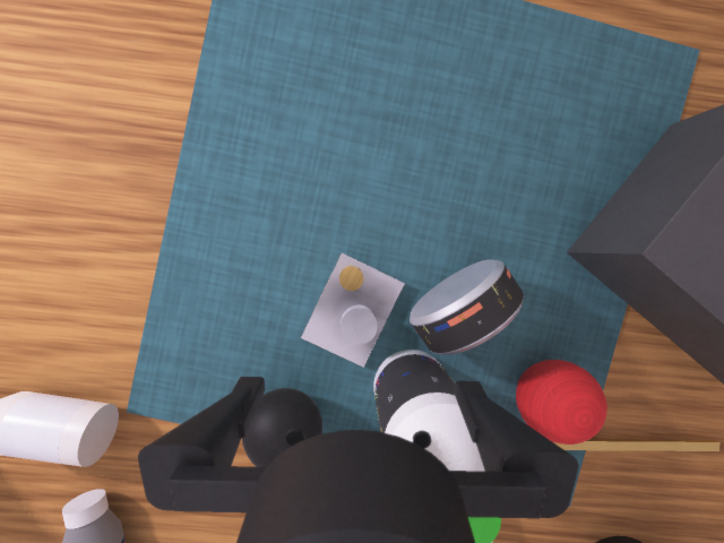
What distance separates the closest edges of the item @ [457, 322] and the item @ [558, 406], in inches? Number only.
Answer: 2.6
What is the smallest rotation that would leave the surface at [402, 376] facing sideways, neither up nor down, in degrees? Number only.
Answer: 0
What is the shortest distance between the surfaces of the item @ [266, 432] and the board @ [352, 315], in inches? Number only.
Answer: 1.6
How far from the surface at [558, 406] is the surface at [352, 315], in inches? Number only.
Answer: 6.8
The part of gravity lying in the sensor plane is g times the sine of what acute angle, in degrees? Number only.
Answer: 4
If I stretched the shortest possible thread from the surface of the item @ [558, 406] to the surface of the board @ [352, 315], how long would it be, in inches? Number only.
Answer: 4.9
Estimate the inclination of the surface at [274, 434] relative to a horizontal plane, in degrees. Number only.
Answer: 21
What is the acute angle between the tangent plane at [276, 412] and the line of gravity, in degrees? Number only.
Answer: 40
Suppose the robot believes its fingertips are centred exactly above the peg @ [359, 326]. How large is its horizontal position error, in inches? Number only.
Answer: 0.3
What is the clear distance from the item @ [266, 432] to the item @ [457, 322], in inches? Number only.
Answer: 4.1
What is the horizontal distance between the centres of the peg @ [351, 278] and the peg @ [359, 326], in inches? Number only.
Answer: 1.6
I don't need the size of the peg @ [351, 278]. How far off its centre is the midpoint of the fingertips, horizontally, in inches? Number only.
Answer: 1.3
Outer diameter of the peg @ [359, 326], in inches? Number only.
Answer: 1.2
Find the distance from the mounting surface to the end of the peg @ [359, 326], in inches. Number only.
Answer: 0.6
